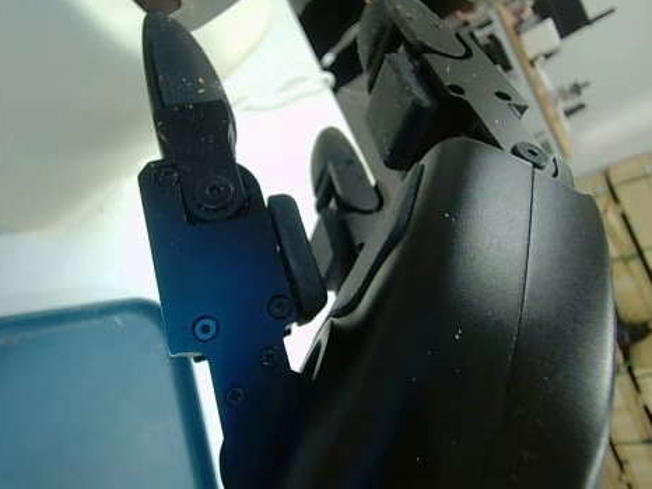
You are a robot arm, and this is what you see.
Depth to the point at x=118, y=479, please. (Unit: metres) 0.216
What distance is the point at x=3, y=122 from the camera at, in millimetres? 162
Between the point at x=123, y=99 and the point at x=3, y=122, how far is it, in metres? 0.056
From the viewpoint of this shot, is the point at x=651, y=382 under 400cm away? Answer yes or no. yes
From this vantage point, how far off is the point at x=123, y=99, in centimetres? 15.1
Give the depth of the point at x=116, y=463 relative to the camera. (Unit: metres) 0.218
